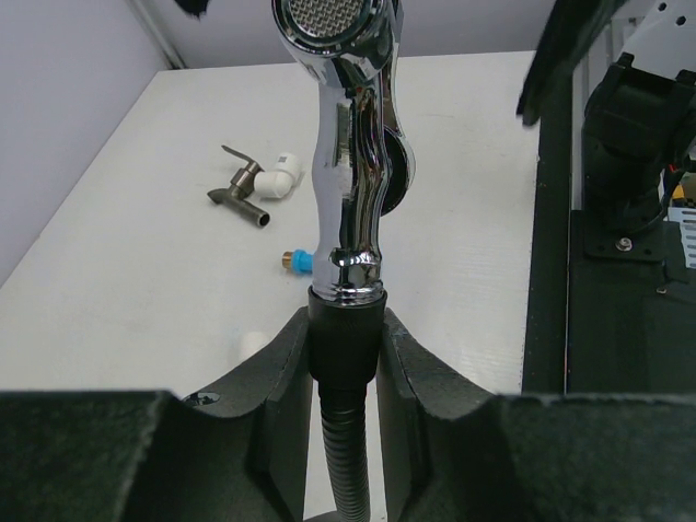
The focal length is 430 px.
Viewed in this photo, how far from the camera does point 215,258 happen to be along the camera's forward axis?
1.784ft

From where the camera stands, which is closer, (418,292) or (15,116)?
(418,292)

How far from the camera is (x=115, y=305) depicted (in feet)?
1.772

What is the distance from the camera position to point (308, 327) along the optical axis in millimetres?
123

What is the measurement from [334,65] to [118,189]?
0.680 meters

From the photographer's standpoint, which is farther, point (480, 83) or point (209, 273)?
point (480, 83)

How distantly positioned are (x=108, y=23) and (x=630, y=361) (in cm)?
89.6

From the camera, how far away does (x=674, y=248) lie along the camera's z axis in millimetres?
408

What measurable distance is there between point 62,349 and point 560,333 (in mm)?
565

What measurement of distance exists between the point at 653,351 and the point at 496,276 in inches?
5.89

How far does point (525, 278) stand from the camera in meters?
0.434

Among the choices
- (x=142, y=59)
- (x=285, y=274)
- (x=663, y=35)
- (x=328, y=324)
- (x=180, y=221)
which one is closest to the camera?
(x=328, y=324)

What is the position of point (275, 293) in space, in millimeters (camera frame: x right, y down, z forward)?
(-84, 38, 494)

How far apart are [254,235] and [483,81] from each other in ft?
1.262

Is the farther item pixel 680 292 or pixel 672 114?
pixel 680 292

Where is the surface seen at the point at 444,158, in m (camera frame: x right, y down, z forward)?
(0.123, -0.130, 0.544)

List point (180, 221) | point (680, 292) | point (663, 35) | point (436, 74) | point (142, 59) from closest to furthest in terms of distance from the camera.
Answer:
point (663, 35), point (680, 292), point (180, 221), point (436, 74), point (142, 59)

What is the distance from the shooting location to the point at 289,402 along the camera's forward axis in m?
0.082

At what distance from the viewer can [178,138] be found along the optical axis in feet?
2.301

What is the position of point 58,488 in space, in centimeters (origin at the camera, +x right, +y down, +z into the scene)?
(-2.0, 1.6, 3.0)

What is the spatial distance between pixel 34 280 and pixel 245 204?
0.328 meters

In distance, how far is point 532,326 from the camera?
1.336 feet

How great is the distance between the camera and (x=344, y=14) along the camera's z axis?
0.085 metres
